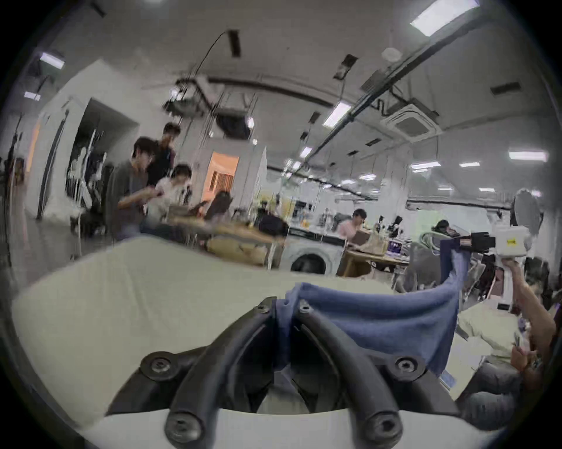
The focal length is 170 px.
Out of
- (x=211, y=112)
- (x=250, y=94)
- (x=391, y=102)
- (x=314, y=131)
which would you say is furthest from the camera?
(x=314, y=131)

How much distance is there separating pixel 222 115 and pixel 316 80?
119.32 inches

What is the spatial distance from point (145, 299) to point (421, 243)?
1.972 meters

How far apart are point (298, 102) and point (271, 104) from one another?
1203mm

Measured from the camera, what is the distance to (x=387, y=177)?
5.902 meters

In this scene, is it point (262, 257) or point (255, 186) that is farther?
point (255, 186)

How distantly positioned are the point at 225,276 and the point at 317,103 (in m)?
4.165

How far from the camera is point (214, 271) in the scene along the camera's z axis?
841 millimetres

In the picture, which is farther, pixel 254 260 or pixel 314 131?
pixel 314 131

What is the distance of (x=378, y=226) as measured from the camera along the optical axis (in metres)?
4.945

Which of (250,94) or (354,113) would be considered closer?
(354,113)

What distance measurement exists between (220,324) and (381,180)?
773.2 cm

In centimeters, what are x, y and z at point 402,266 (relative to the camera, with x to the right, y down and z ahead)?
(141.9, 48.3, 158.1)

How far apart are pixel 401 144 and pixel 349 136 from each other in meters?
2.960

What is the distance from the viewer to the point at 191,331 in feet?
1.270

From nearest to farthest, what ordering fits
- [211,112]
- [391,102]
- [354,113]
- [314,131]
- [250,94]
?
[391,102] → [354,113] → [211,112] → [250,94] → [314,131]

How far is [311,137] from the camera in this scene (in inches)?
312.96

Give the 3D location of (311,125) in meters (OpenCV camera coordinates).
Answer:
(1.452, -4.765, 7.018)

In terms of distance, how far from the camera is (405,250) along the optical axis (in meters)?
1.858

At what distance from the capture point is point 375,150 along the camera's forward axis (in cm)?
718.2

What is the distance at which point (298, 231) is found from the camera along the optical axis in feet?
4.819

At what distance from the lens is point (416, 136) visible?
8.142 ft

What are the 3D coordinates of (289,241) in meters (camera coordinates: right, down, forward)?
(0.068, 0.142, 1.458)
